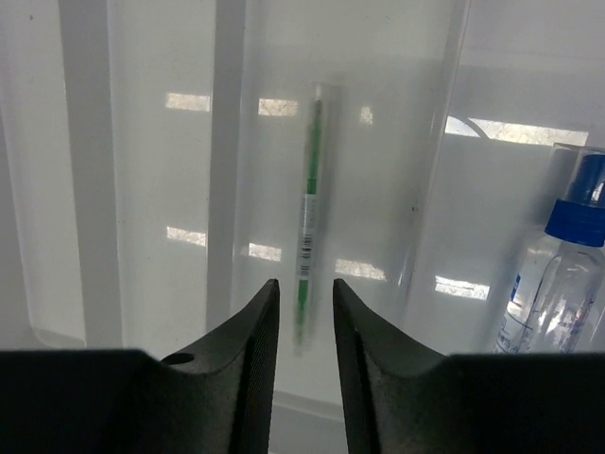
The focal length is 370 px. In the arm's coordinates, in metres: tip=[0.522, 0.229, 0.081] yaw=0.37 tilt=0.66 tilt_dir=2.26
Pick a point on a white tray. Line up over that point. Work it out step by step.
White tray: pixel (226, 142)
Spot straight below the gripper: (332, 240)
Error right in the image ~ -0.057 m
Error up in the image ~ 0.051 m
Image right, in the arm's axes = (cos(yaw), sin(yaw)) = (cos(0.37), sin(0.37)) = (0.932, 0.362)
Image up, in the arm's axes = (-sin(yaw), cos(yaw)) = (-0.362, 0.932)
Move = error right * image right + error up * image up = -0.057 * (0.932, 0.362) + 0.051 * (-0.362, 0.932) = (-0.072, 0.027) m
Goal = tip + move = (0.522, 0.229) + (-0.072, 0.027) = (0.450, 0.256) m
Distance to move = sqrt((-0.072)**2 + 0.027**2) = 0.077 m
Lined up to begin with (within 0.02 m)? 0.077 >= 0.02, so no
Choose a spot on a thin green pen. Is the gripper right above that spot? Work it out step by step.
Thin green pen: pixel (306, 209)
Spot straight below the gripper: (332, 240)
Error right in the image ~ -0.013 m
Error up in the image ~ 0.016 m
Image right, in the arm's axes = (cos(yaw), sin(yaw)) = (cos(0.37), sin(0.37)) = (0.932, 0.362)
Image up, in the arm's axes = (-sin(yaw), cos(yaw)) = (-0.362, 0.932)
Move = error right * image right + error up * image up = -0.013 * (0.932, 0.362) + 0.016 * (-0.362, 0.932) = (-0.018, 0.010) m
Goal = tip + move = (0.522, 0.229) + (-0.018, 0.010) = (0.504, 0.239) m
Distance to move = sqrt((-0.018)**2 + 0.010**2) = 0.021 m
Lined up (within 0.02 m)? 0.021 >= 0.02, so no
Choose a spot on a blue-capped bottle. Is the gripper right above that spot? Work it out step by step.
Blue-capped bottle: pixel (557, 274)
Spot straight below the gripper: (332, 240)
Error right in the image ~ 0.107 m
Error up in the image ~ -0.006 m
Image right, in the arm's axes = (cos(yaw), sin(yaw)) = (cos(0.37), sin(0.37)) = (0.932, 0.362)
Image up, in the arm's axes = (-sin(yaw), cos(yaw)) = (-0.362, 0.932)
Move = error right * image right + error up * image up = 0.107 * (0.932, 0.362) + (-0.006) * (-0.362, 0.932) = (0.102, 0.033) m
Goal = tip + move = (0.522, 0.229) + (0.102, 0.033) = (0.624, 0.262) m
Distance to move = sqrt(0.102**2 + 0.033**2) = 0.107 m
Lined up (within 0.02 m)? 0.107 >= 0.02, so no
